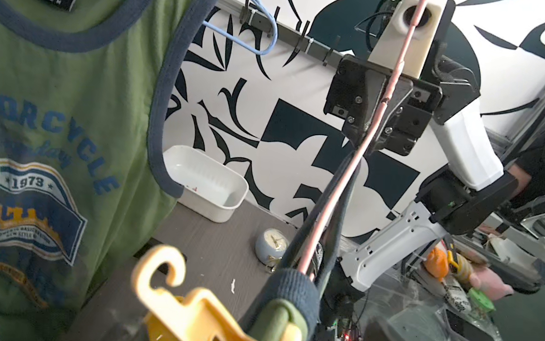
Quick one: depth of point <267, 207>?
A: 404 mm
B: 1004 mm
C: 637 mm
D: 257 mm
B
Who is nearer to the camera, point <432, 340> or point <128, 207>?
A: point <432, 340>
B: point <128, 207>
B
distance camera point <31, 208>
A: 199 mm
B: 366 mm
B
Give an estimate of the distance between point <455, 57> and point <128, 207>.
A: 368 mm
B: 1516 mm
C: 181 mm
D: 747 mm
D
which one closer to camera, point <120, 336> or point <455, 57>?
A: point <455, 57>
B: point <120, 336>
B
